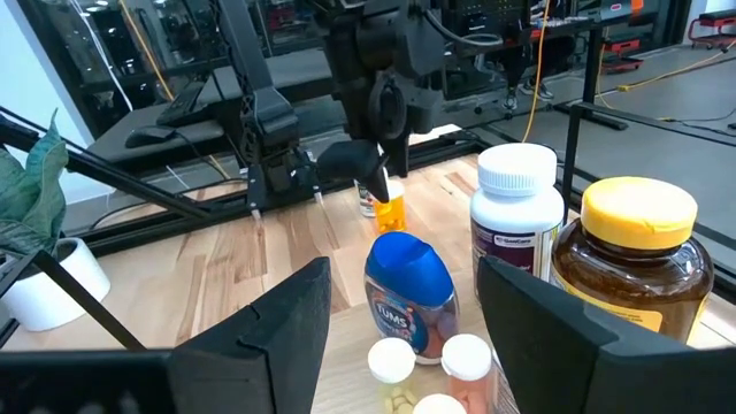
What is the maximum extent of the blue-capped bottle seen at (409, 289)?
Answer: 0.095 metres
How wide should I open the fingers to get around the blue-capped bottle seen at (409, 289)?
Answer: 0.059 metres
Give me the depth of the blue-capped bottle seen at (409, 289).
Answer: 0.231 metres
